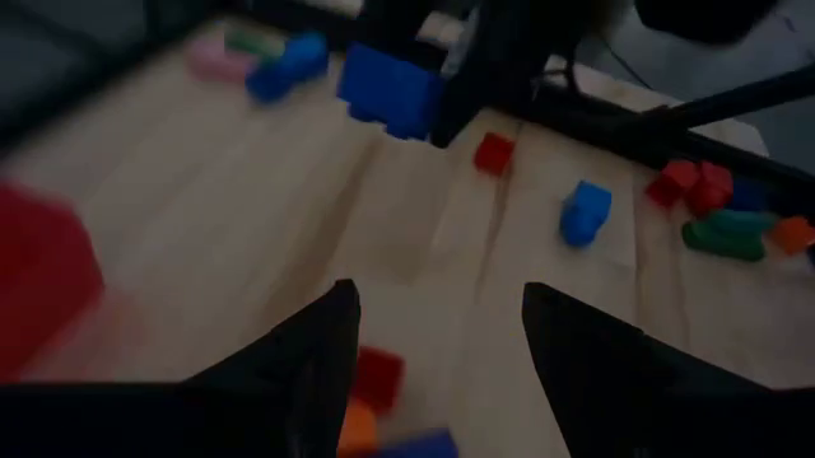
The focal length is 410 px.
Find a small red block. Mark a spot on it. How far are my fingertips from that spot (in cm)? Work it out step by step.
Where the fingertips would meet: at (448, 305), depth ≈ 11.0 cm
Small red block: at (678, 178), depth ≈ 42.3 cm
Forward = object depth − fingertip depth = 42.3 − 11.0 = 31.3 cm
Right of the fingertips ≈ 26.7 cm
Down from the fingertips ≈ -7.5 cm
Distance = √(forward² + right² + down²) = √(31.3² + 26.7² + (-7.5)²) = 41.8 cm
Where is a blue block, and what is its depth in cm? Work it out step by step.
Position in the image: (389, 90)
Edges: (342, 76), (436, 112)
Span in the image = √((436 − 342)² + (112 − 76)²) = 101 px
Real span ≈ 3.5 cm
Depth = focal length × real span ÷ span in the image = 410 × 3.5 ÷ 101 = 14.2 cm
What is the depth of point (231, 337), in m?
0.274
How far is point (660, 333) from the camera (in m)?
0.341
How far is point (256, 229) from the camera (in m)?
0.329
